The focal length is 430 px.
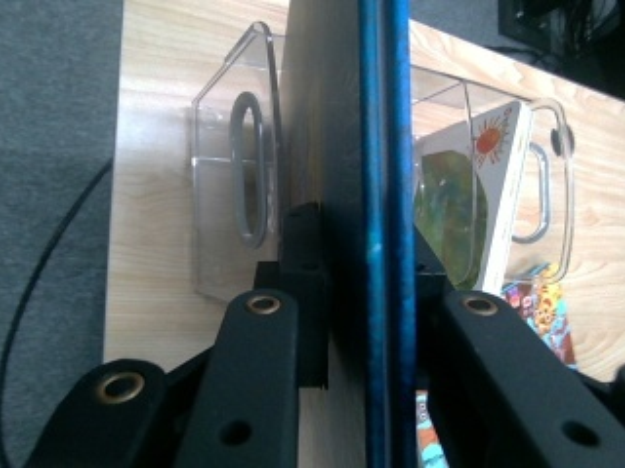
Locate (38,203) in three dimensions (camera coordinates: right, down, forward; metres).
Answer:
(-0.544, -0.060, 0.821)

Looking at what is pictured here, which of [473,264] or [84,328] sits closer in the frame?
[473,264]

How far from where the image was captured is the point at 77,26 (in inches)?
34.15

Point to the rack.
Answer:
(229, 184)

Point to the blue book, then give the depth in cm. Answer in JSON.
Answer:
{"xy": [383, 147], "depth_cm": 7.1}

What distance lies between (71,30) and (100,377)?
1032 mm

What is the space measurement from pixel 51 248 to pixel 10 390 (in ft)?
0.919

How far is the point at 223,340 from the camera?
0.066m

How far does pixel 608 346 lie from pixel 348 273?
2.278 ft

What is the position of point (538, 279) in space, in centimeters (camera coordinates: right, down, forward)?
(26.4, 5.4, 50.2)

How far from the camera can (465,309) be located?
0.075 metres

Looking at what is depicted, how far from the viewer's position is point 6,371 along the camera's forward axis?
78.5 cm

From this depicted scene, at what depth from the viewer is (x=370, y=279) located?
70 millimetres

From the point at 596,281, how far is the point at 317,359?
2.147 ft

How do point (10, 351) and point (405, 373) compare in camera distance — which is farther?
point (10, 351)

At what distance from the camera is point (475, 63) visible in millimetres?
492

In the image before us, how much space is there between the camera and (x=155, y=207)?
0.309 metres

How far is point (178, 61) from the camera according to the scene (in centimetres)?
32.0

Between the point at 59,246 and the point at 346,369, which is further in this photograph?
the point at 59,246
